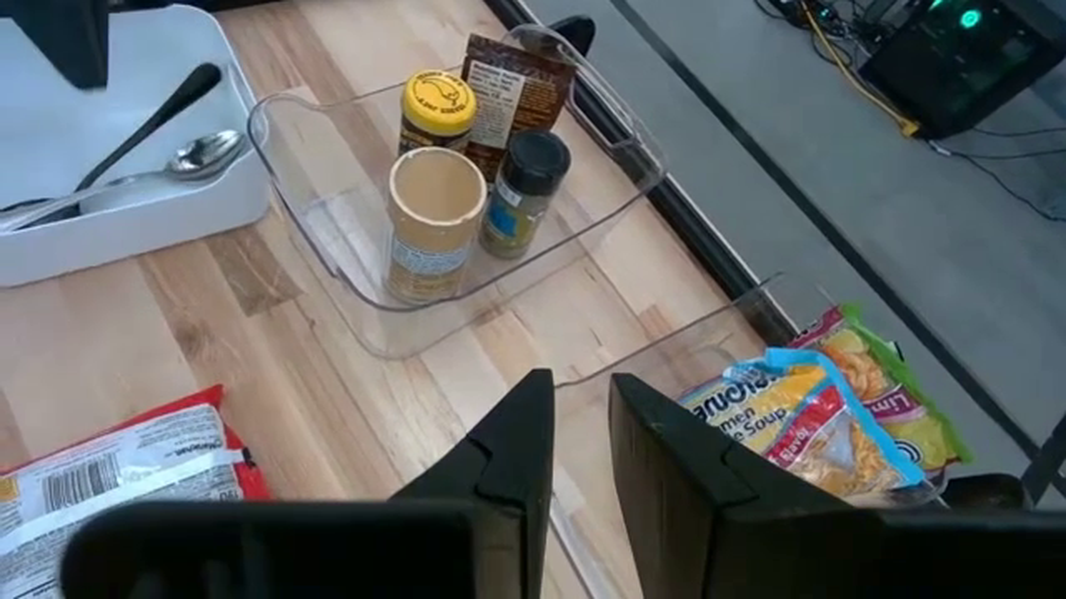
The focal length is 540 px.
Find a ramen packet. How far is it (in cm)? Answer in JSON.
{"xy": [883, 381], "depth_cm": 34.4}
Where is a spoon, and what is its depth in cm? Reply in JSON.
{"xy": [209, 155], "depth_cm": 38.4}
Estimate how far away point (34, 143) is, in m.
0.374
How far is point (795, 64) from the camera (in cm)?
237.5
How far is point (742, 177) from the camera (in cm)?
196.5
